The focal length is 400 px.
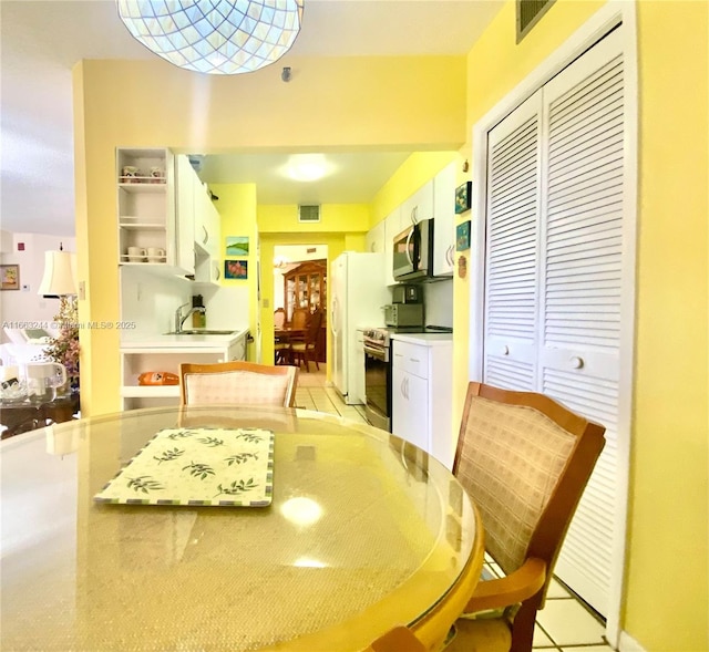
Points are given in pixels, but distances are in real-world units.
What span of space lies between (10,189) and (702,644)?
646 centimetres

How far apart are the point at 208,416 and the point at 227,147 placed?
5.20 feet

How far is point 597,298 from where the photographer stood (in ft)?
4.61

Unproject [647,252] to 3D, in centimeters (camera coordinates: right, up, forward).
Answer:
(86, 21, 118)

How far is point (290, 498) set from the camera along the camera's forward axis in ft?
2.77

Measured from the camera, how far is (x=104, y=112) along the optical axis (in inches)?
87.7

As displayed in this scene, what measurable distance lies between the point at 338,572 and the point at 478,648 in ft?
1.35

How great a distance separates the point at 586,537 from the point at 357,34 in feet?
8.13

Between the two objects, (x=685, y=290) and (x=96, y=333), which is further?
(x=96, y=333)

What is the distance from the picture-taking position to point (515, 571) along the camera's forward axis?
783 millimetres

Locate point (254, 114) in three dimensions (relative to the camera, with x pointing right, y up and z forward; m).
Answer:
(-0.57, 1.20, 2.30)

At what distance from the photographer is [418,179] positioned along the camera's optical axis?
3570 millimetres

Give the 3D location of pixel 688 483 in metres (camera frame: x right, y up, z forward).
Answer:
(0.88, -0.41, 1.06)

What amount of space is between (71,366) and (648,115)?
2956mm

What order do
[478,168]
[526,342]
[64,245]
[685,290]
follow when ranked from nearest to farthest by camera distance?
1. [685,290]
2. [526,342]
3. [478,168]
4. [64,245]

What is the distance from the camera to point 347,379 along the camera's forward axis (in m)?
4.67

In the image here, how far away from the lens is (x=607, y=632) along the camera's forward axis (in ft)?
4.27

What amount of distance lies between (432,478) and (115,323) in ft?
6.75

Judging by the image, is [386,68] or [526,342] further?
[386,68]

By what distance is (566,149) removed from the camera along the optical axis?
5.09 feet

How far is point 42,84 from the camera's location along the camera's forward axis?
2363mm

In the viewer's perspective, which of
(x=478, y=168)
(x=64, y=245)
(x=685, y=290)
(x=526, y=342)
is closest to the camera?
(x=685, y=290)

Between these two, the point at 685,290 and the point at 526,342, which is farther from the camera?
the point at 526,342
